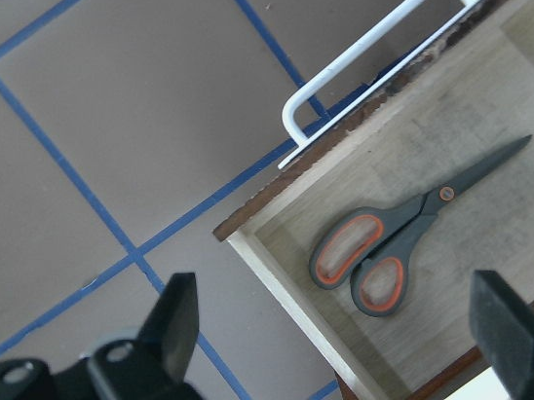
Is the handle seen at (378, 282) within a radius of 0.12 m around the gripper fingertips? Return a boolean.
False

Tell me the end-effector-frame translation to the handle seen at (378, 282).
Right by 0.044 m / down by 0.090 m / forward by 0.178 m

